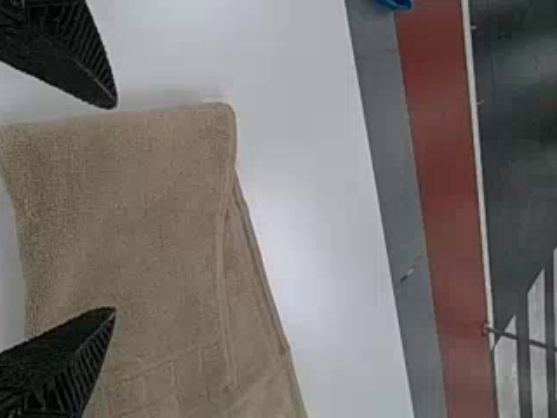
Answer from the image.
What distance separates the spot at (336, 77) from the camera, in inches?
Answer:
18.5in
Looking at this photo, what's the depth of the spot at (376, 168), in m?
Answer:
1.995m
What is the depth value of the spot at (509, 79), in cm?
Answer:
313.8cm
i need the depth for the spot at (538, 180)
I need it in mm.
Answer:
3819mm
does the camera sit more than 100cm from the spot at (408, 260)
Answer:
yes
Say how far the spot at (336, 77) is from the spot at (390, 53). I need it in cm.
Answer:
175.7cm
